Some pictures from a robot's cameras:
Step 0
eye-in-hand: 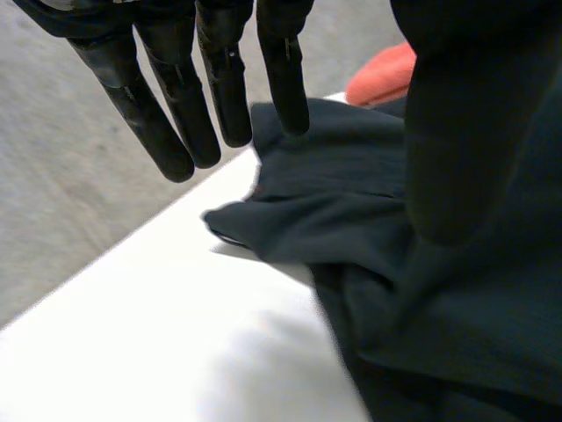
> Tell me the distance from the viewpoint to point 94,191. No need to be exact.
From where the picture was taken, point 94,191 is about 59 cm away.
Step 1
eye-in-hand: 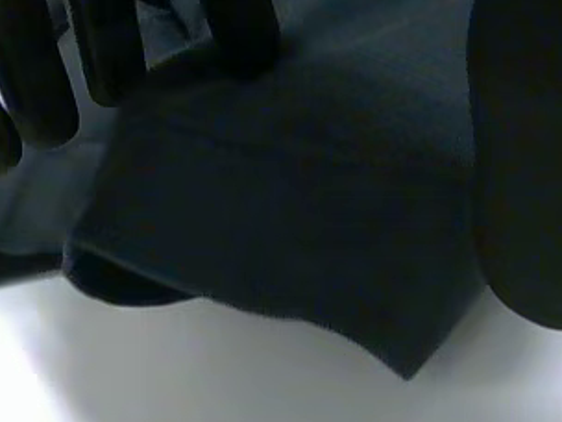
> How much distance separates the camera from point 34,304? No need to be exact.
The camera is separated from point 34,304 by 21 cm.
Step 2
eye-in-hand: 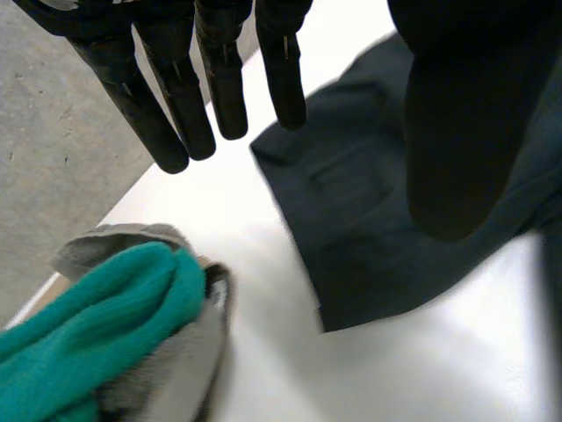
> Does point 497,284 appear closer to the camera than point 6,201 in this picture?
Yes
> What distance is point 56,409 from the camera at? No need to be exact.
The camera sees point 56,409 at a depth of 17 cm.
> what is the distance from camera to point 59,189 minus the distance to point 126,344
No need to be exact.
Behind point 126,344, at a greater camera distance, sits point 59,189, by 32 cm.
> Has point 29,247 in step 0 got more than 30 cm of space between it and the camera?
Yes
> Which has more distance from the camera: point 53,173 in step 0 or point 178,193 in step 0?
Of the pair point 178,193 in step 0 and point 53,173 in step 0, the one farther out is point 178,193 in step 0.
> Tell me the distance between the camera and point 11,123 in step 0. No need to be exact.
The camera sees point 11,123 in step 0 at a depth of 51 cm.
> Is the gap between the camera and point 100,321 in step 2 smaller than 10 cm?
No
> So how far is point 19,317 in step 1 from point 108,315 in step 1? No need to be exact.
As the crow flies, point 19,317 in step 1 to point 108,315 in step 1 is 3 cm.
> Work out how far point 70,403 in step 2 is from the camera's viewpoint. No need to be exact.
Point 70,403 in step 2 is at a depth of 18 cm.
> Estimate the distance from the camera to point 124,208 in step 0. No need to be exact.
The estimated depth of point 124,208 in step 0 from the camera is 62 cm.
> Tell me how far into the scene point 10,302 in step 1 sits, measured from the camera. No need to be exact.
The distance from the camera to point 10,302 in step 1 comes out to 21 cm.
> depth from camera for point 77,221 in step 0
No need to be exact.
As far as I can tell, point 77,221 in step 0 is 57 cm from the camera.
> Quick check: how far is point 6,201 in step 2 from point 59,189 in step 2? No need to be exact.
Point 6,201 in step 2 and point 59,189 in step 2 are 7 cm apart.
